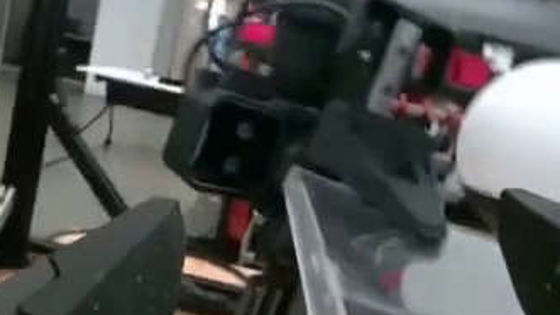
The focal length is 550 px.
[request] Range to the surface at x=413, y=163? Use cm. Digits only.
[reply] 25
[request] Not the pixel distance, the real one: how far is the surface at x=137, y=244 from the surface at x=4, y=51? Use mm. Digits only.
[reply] 5045
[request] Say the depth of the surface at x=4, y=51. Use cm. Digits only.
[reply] 452
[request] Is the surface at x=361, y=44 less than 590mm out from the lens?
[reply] Yes.
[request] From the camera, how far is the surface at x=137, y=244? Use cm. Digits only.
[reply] 8
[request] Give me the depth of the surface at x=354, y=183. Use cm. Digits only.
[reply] 24
